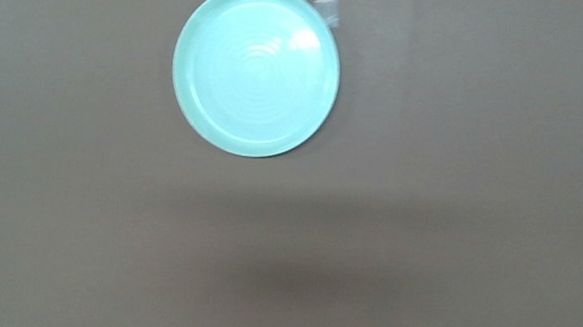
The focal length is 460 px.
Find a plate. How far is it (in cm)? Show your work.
Location: (257, 69)
Edge pixels: (173, 70), (338, 70)
Size in the image = 338 − 173 = 165 px
Physical size ≈ 18.9 cm
Depth = focal length × physical size / size in the image = 460 × 18.9 / 165 = 52.7 cm
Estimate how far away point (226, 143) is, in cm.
53.8
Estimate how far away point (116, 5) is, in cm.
52.7
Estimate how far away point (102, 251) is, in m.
0.59
